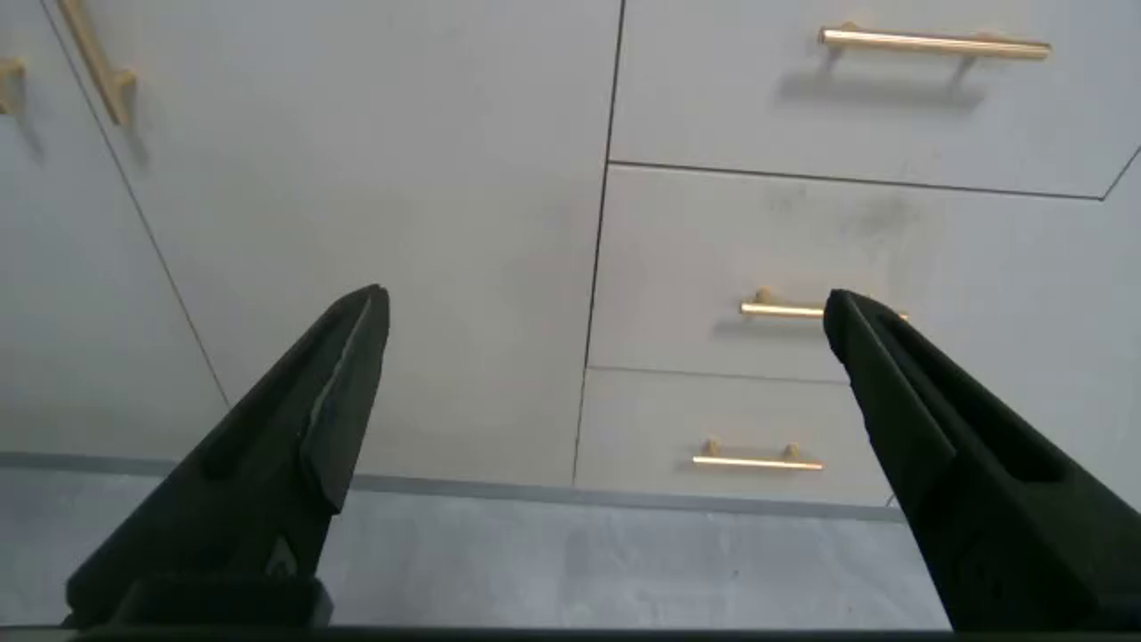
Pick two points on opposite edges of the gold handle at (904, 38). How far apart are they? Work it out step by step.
Actual size ≈ 15.1 cm
Endpoints: (819, 33), (1050, 49)
Size in pixels = √((1050 - 819)² + (49 - 33)²) = 232 px
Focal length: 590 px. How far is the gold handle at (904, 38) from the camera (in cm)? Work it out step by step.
Depth = focal length · actual size / size in pixels = 590 · 15.1 / 232 = 38.4 cm
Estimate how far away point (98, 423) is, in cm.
73.9
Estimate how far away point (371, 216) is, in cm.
50.8
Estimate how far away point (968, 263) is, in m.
0.500
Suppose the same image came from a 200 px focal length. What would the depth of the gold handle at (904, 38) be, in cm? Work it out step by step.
Depth = focal length · actual size / size in pixels = 200 · 15.1 / 232 = 13.0 cm
